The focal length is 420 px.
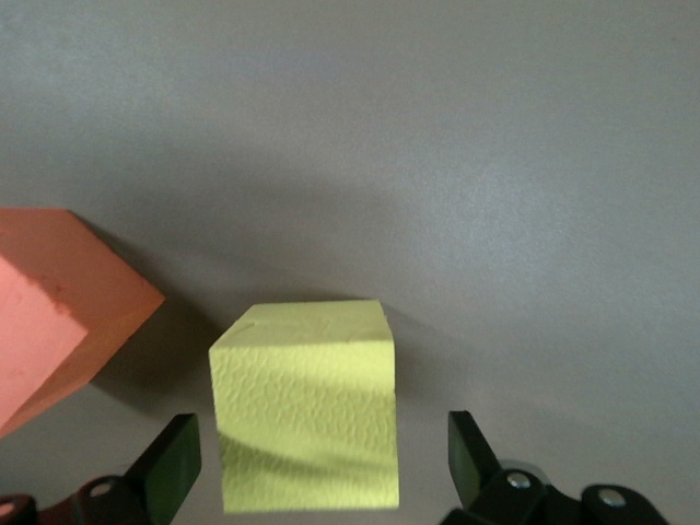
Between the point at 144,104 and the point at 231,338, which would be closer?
the point at 231,338

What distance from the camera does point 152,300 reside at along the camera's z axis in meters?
0.188

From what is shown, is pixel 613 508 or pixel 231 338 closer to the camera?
pixel 613 508

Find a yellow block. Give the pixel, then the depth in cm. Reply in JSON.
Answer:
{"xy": [305, 417], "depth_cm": 13.2}

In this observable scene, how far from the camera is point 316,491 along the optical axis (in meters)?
0.134

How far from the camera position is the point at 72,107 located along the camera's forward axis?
0.185 m

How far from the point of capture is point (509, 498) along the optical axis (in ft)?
0.321

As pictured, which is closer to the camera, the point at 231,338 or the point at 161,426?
the point at 231,338

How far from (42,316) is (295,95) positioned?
0.128 meters

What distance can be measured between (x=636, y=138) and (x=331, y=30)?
142 mm

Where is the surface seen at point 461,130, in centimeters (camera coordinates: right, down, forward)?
(4.8, -5.9, 18.6)

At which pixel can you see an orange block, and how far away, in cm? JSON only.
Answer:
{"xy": [45, 328], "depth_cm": 14.0}

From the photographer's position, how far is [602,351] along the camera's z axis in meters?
0.199

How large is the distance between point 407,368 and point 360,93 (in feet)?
0.415

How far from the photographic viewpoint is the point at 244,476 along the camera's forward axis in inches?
5.27

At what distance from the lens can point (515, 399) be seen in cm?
20.2

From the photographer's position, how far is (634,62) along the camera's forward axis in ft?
0.595

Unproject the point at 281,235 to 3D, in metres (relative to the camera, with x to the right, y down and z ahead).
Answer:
(-0.032, -0.013, 0.192)

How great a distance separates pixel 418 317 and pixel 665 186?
0.126 m
